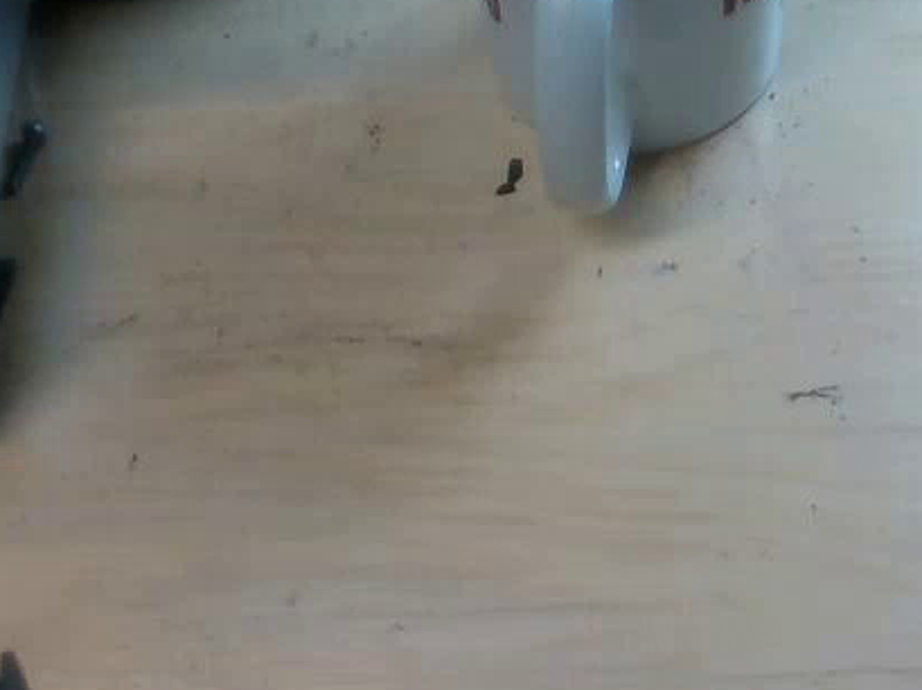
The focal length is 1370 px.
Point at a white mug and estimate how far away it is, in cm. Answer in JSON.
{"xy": [632, 5], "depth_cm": 32.2}
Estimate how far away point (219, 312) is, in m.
0.36
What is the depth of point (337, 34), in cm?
40.5
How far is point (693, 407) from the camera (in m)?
0.33
